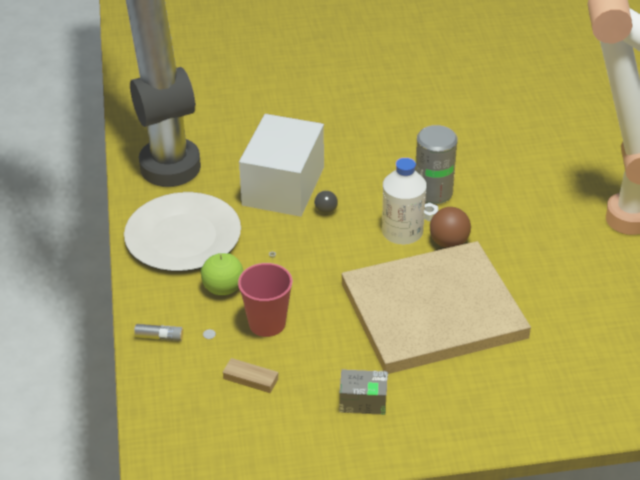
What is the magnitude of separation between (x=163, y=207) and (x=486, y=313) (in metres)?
0.571

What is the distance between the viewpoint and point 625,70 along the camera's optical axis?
182.6 cm

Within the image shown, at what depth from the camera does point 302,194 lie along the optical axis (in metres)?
2.042

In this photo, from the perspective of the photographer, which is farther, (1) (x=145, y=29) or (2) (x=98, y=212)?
(2) (x=98, y=212)

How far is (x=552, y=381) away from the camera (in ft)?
5.888

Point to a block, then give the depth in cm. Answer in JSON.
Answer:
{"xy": [250, 375], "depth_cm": 178.7}

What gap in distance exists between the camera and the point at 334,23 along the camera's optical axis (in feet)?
8.184

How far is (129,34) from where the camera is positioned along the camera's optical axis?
247.1 cm

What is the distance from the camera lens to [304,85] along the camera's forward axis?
7.672 ft

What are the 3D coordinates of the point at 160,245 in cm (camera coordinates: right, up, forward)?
(-25.7, -0.9, 200.9)

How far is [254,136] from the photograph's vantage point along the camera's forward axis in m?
2.070

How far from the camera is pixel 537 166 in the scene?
215.6 centimetres

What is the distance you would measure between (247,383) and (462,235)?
0.430 meters

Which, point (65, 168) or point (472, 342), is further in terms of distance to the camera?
point (65, 168)

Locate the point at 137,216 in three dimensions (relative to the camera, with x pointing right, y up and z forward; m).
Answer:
(-0.299, 0.039, 2.046)

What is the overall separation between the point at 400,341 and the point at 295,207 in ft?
1.135

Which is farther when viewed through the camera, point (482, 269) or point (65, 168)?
point (65, 168)

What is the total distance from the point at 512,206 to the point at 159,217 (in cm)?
58.6
